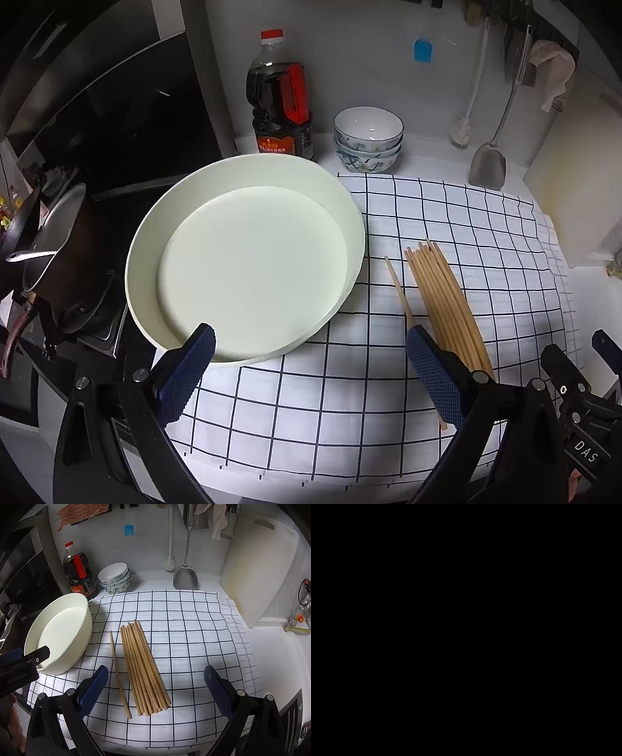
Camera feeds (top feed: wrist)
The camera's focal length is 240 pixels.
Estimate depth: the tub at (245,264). Roughly 288 mm from the viewpoint.
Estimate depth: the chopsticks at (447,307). Roughly 267 mm from the viewpoint.
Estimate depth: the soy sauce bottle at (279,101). Roughly 290 mm from the viewpoint.
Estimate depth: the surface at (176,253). Roughly 303 mm from the viewpoint.
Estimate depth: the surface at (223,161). Roughly 316 mm from the viewpoint.
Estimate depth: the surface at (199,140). Roughly 360 mm from the viewpoint.
